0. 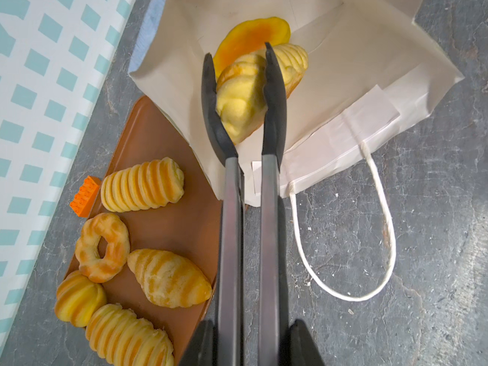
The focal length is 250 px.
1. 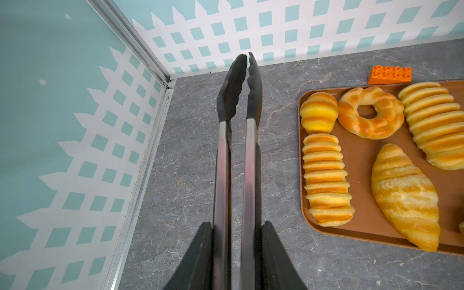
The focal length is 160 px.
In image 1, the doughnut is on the right.
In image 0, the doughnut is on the left.
